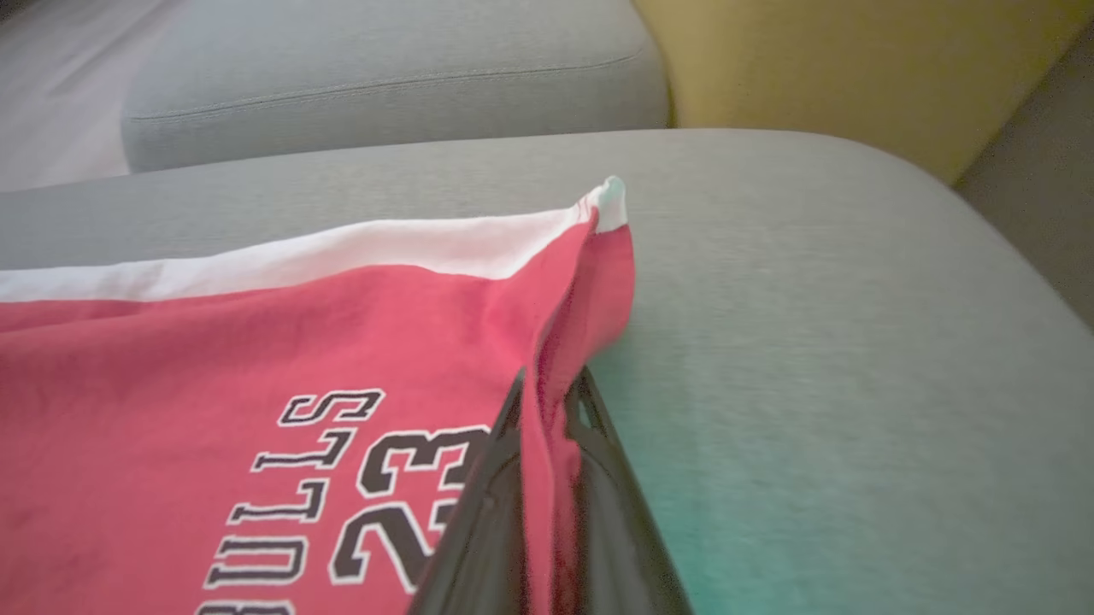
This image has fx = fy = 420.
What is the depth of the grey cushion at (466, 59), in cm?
42.2
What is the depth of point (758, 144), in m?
0.27
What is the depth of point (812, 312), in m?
0.17
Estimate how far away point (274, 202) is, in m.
0.23
